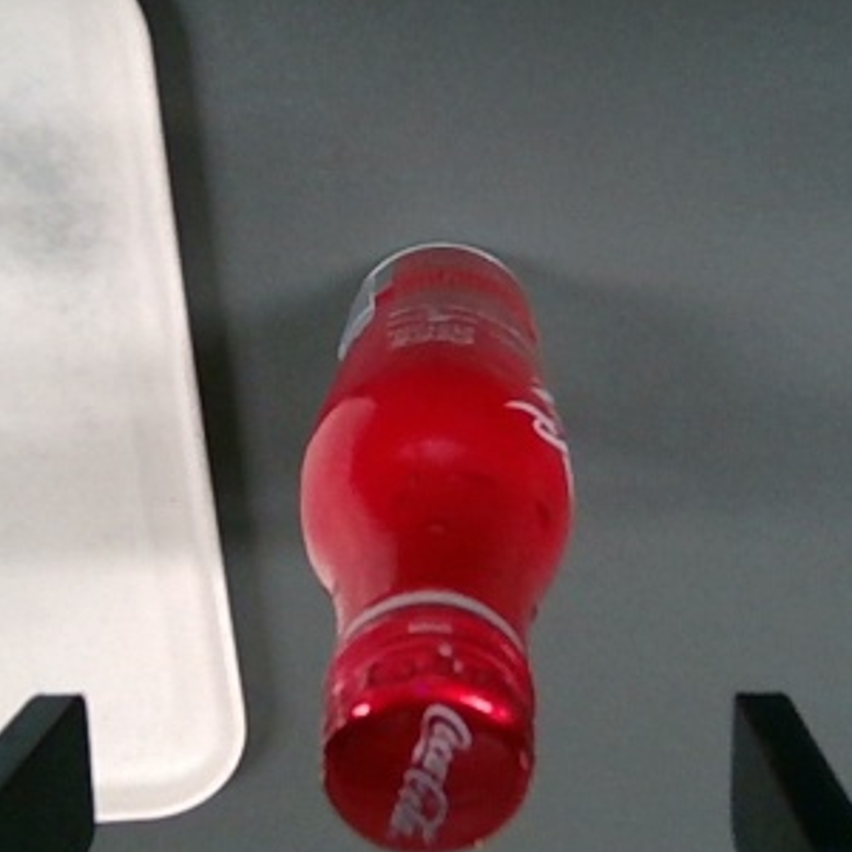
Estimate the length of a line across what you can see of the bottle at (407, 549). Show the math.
True size ≈ 4.2 cm
Edges: (308, 549), (560, 549)
Size in pixels = 560 − 308 = 252 px
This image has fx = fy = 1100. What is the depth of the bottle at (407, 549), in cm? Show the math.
Distance = focal length × true size / size in pixels = 1100 × 4.2 / 252 = 18.3 cm
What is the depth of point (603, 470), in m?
0.32
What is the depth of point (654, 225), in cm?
30.1
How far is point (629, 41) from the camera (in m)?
0.29
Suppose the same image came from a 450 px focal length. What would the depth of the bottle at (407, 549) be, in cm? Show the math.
Distance = focal length × true size / size in pixels = 450 × 4.2 / 252 = 7.5 cm
